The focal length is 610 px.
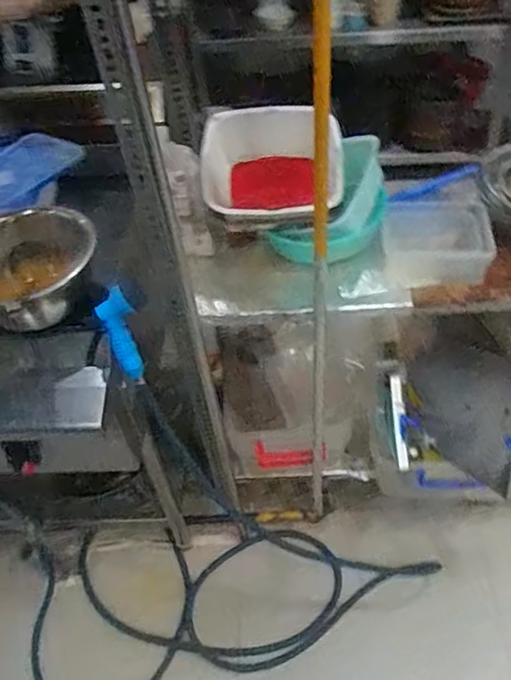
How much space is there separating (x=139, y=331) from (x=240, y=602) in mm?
673

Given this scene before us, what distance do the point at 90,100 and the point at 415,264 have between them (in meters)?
0.806

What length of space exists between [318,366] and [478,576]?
600 millimetres

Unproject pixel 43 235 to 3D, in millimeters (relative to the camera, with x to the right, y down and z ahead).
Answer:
(-387, -192, 1121)

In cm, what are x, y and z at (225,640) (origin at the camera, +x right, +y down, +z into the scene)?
(-6.6, 67.4, 143.4)

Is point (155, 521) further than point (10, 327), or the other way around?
point (155, 521)

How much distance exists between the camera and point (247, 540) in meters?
1.542

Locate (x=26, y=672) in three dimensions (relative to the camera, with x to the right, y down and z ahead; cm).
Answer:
(-50.4, 73.0, 143.7)

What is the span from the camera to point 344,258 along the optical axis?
44.50 inches

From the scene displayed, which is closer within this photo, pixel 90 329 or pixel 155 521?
pixel 90 329

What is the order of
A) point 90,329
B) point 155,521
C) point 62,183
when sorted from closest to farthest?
point 90,329 < point 62,183 < point 155,521

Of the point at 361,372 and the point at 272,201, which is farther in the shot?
the point at 361,372

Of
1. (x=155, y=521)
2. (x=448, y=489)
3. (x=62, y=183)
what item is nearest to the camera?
(x=62, y=183)

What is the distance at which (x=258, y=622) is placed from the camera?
56.44 inches

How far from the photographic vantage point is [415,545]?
147.2 centimetres

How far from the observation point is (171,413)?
4.817 ft

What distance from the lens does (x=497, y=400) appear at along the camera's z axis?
1273mm

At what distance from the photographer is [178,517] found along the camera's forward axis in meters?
1.557

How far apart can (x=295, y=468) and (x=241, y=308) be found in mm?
537

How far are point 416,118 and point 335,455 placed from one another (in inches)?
32.07

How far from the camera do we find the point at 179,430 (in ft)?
4.901

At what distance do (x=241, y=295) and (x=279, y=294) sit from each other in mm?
77

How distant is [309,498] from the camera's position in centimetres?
154.0
